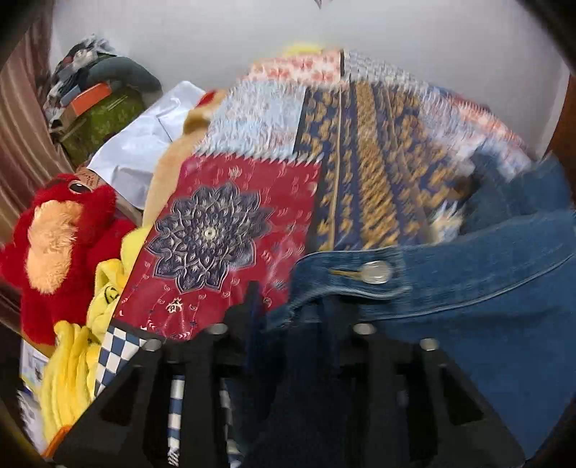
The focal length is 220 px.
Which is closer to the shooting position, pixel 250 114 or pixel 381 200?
pixel 381 200

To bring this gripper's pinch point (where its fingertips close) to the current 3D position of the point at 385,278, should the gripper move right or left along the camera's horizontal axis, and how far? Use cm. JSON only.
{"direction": "right", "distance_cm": 4.7}

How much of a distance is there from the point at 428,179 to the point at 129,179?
0.467 m

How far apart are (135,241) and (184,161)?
12.1 centimetres

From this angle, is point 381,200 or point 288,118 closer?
point 381,200

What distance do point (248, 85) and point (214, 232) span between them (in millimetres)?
256

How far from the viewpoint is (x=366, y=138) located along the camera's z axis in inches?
9.39

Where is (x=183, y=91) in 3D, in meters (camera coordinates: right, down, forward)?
(-0.303, -0.402, 0.487)

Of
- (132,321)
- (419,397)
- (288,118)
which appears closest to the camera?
(419,397)

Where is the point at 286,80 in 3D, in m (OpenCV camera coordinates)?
(-0.004, -0.248, 0.302)

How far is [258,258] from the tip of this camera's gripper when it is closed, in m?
0.040

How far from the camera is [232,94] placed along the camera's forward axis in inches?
11.39

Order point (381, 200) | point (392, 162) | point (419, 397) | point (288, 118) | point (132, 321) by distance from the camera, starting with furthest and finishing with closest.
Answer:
point (288, 118), point (392, 162), point (381, 200), point (132, 321), point (419, 397)

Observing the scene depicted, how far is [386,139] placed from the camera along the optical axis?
0.235 meters

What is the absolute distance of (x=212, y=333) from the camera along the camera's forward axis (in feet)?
0.255

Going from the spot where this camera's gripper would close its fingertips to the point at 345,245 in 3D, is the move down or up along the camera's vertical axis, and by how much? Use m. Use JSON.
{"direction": "up", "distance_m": 0.025}

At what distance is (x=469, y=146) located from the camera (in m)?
0.192

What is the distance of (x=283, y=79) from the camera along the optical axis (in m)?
0.304

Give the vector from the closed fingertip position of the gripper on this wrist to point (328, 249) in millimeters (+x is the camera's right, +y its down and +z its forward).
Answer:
(27, -22, 21)

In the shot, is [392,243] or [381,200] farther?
[381,200]

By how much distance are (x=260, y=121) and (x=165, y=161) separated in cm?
14.4

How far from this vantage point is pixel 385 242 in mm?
144

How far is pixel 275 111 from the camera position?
0.268m

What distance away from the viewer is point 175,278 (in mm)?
158

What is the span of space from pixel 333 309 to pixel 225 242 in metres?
0.115

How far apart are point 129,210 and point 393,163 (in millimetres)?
407

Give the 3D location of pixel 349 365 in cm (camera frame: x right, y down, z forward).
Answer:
(2.1, 4.6, 6.4)
